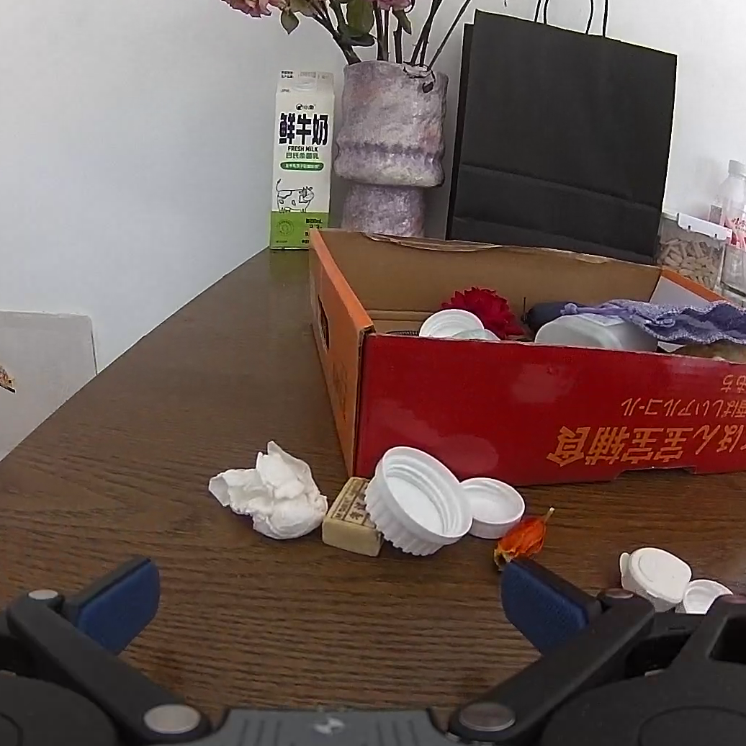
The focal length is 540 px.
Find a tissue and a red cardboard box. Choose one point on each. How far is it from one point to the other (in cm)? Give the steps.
Tissue: at (277, 492), depth ≈ 19.5 cm
Red cardboard box: at (509, 410), depth ≈ 20.7 cm
Difference in the image plane ≈ 9.6 cm
Depth difference = 20.7 − 19.5 = 1.2 cm
Total distance = √(difference in the image plane² + depth difference²) = √(9.6² + 1.2²) = 9.7 cm
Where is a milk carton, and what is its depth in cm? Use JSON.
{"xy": [305, 95], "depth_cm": 55.3}
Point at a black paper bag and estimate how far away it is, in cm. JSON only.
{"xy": [565, 117], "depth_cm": 50.0}
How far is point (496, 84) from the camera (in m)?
0.500
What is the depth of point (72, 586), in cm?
17.0
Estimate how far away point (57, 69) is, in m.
0.643
